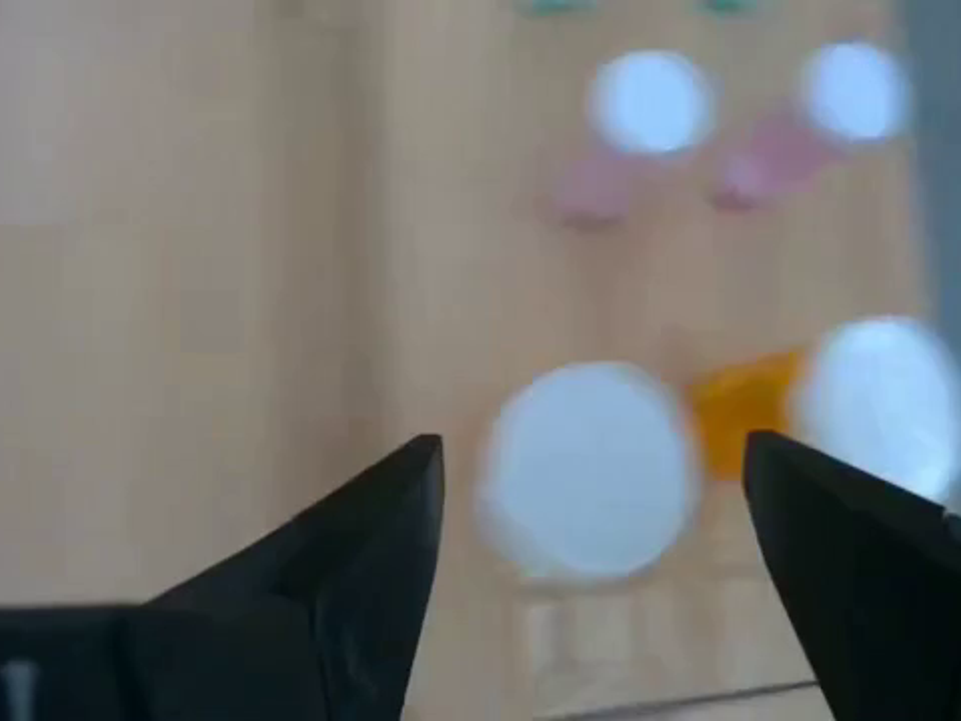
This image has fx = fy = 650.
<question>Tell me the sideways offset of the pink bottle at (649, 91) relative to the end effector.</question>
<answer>Right by 1.8 centimeters</answer>
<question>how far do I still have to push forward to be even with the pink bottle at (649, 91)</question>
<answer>7.1 centimeters</answer>
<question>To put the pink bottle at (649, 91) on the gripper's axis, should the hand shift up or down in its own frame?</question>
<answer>Up</answer>
